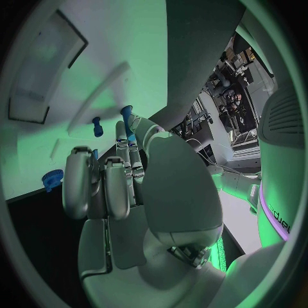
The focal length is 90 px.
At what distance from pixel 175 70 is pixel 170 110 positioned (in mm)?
172

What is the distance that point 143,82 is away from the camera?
0.11m

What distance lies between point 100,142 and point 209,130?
1.59 meters

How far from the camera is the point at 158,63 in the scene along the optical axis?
9.2 cm

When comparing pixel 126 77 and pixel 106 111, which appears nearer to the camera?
pixel 126 77

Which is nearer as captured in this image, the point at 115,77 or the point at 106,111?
the point at 115,77

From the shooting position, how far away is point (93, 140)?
14.8cm

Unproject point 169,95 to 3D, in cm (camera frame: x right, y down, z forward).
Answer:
(4.2, -11.3, 18.8)

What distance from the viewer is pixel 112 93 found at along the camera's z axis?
91mm

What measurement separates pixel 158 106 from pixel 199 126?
4.714 feet

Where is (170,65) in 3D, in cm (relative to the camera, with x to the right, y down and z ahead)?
(2.9, -10.9, 10.6)

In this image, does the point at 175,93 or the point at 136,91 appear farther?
the point at 175,93

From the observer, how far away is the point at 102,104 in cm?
9.4

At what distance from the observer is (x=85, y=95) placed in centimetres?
7.0

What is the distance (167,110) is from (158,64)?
18.5cm

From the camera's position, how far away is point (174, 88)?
173 millimetres

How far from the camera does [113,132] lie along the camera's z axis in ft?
0.59
